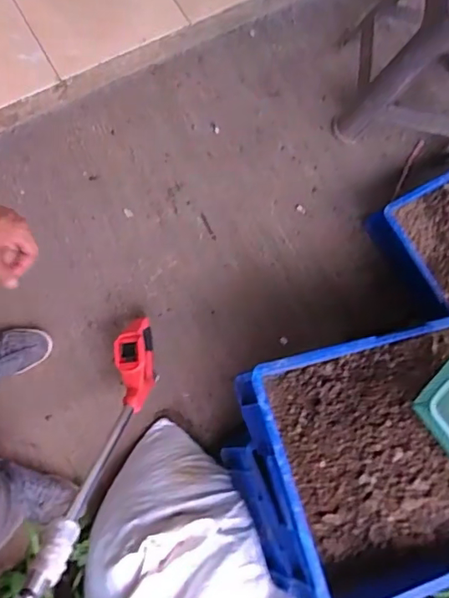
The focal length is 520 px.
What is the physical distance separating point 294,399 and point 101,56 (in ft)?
3.36

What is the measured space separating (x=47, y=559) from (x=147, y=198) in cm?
90.6

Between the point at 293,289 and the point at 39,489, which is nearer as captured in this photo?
the point at 39,489

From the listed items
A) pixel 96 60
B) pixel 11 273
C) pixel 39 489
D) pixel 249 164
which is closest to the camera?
pixel 11 273

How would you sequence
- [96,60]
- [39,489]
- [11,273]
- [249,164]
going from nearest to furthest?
[11,273] < [39,489] < [96,60] < [249,164]

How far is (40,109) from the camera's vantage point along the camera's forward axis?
1.36 m

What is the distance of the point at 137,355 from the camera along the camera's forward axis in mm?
1245

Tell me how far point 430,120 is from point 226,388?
944 millimetres

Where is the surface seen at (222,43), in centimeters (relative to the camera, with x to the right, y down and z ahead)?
(-0.8, -77.7, 153.9)

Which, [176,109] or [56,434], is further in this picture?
[176,109]

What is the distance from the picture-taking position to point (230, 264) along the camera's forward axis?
145.9cm

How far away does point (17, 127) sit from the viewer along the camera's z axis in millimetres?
1375

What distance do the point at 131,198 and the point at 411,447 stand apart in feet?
2.94

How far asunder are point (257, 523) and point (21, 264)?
2.901ft

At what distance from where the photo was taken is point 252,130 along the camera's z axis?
5.043 ft

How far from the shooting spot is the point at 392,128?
5.375ft

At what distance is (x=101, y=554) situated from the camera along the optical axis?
113.5cm

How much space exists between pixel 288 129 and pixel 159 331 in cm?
72.5

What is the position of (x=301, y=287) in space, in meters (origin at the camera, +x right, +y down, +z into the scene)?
(0.207, -0.037, 1.486)

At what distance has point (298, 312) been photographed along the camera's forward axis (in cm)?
146.4

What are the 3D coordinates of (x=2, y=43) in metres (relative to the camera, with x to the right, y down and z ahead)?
(-0.611, -0.704, 1.334)

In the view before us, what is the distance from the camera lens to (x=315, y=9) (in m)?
1.68

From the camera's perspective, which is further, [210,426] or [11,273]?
[210,426]
